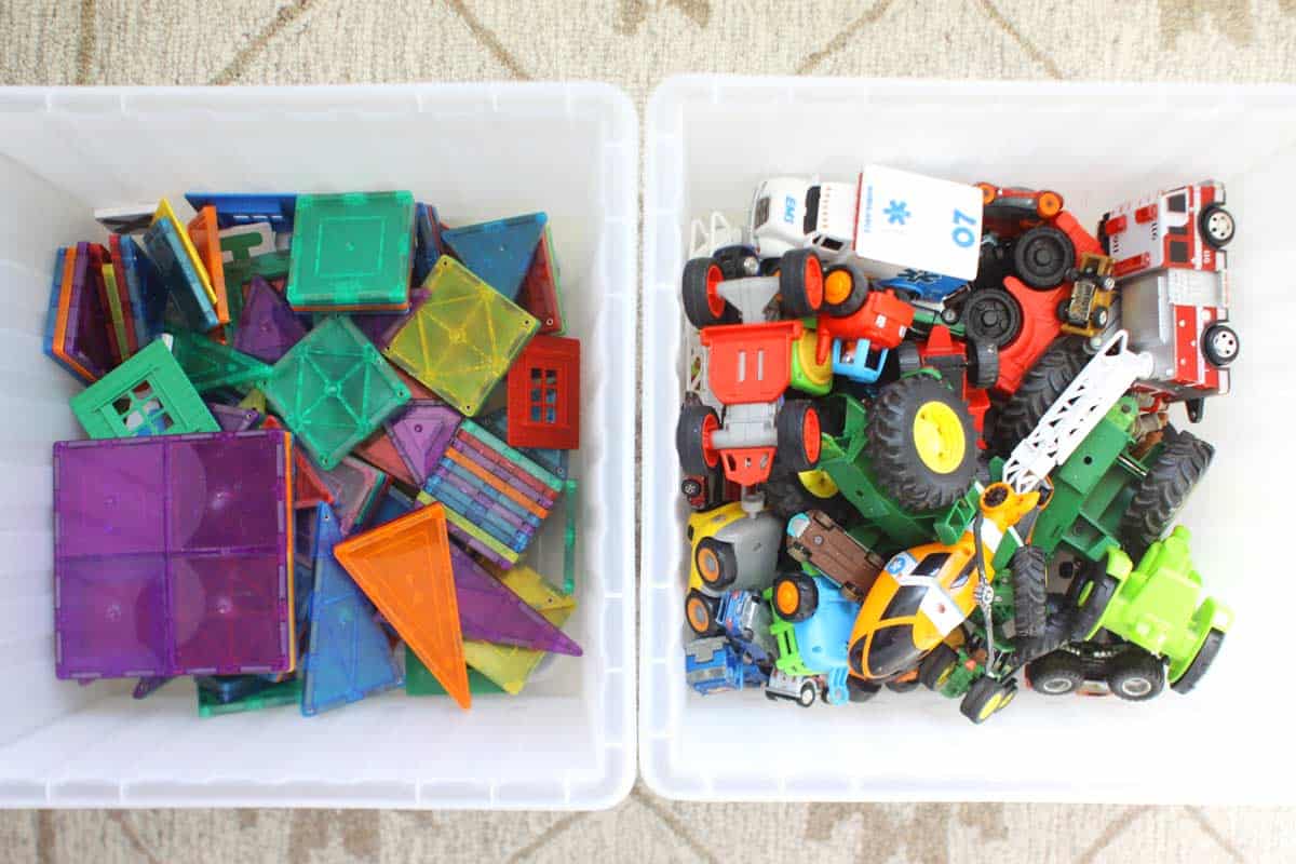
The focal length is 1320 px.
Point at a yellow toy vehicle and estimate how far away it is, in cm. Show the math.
Location: (932, 590)
Edges: (851, 673), (1025, 494)
Size in the image = √((1025 − 851)² + (673 − 494)²) = 250 px
Physical size ≈ 14.4 cm
Distance = focal length × physical size ÷ size in the image = 1320 × 14.4 ÷ 250 = 76.0 cm
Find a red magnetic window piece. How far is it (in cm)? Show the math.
Location: (545, 395)
Edges: (540, 446), (551, 336)
Size in the image = √((551 − 540)² + (446 − 336)²) = 111 px
Physical size ≈ 7.3 cm
Distance = focal length × physical size ÷ size in the image = 1320 × 7.3 ÷ 111 = 86.8 cm
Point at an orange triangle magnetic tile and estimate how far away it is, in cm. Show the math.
Location: (414, 590)
Edges: (385, 525), (468, 706)
Size in the image = √((468 − 385)² + (706 − 525)²) = 199 px
Physical size ≈ 12.6 cm
Distance = focal length × physical size ÷ size in the image = 1320 × 12.6 ÷ 199 = 83.6 cm
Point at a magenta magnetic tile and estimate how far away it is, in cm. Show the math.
Location: (173, 554)
Edges: (116, 676), (229, 433)
Size in the image = √((229 − 116)² + (676 − 433)²) = 268 px
Physical size ≈ 17.0 cm
Distance = focal length × physical size ÷ size in the image = 1320 × 17.0 ÷ 268 = 83.7 cm
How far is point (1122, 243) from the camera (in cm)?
83.7
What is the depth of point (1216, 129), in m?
0.815
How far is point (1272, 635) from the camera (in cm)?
84.1
